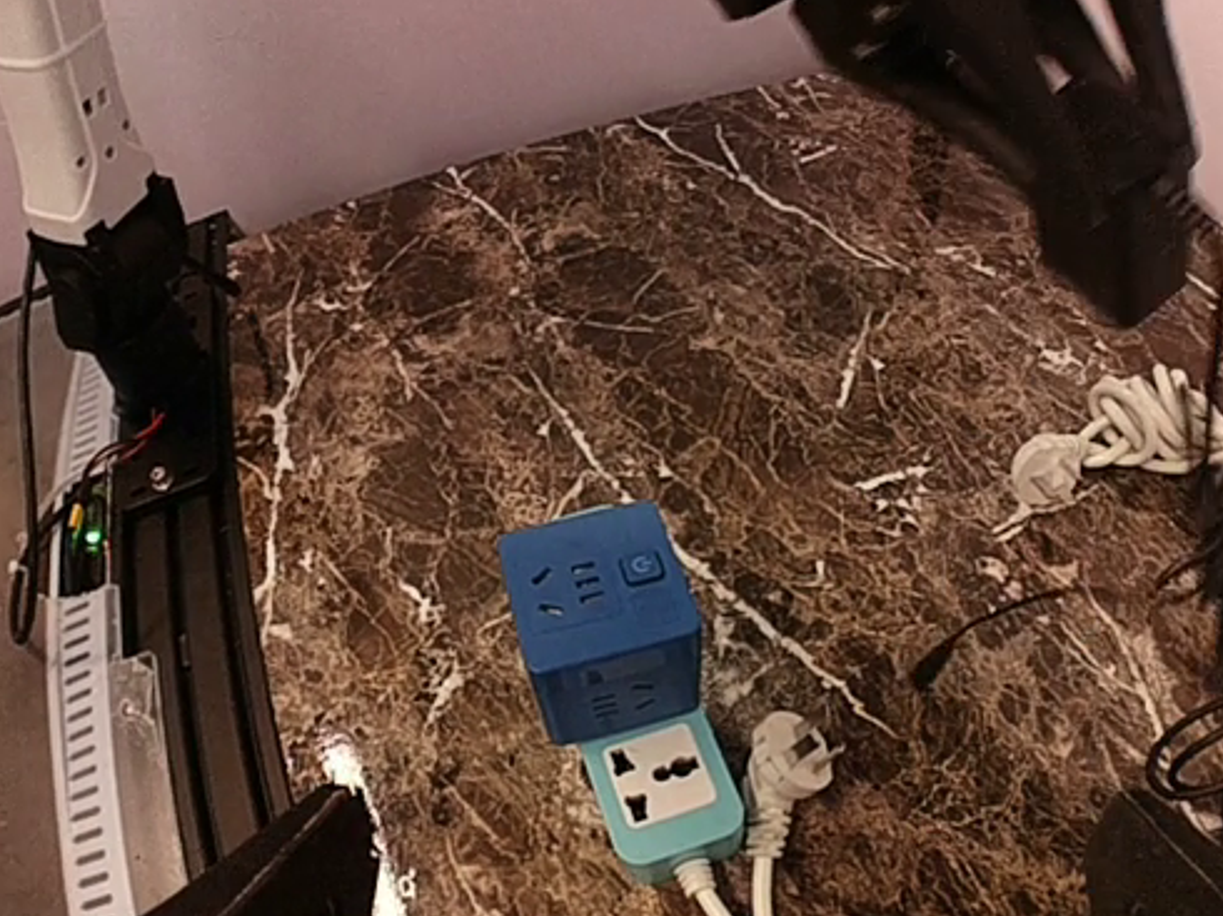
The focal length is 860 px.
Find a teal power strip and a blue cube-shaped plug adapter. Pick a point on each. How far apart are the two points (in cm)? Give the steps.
Teal power strip: at (665, 787), depth ≈ 28.9 cm
Blue cube-shaped plug adapter: at (602, 607), depth ≈ 27.2 cm
Gap in the image plane ≈ 7.4 cm
Depth gap = 28.9 - 27.2 = 1.7 cm
Straight-line distance = √(gap in the image plane² + depth gap²) = √(7.4² + 1.7²) = 7.6 cm
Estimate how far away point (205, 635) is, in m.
0.355
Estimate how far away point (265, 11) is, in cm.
53.4
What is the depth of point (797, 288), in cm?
52.9
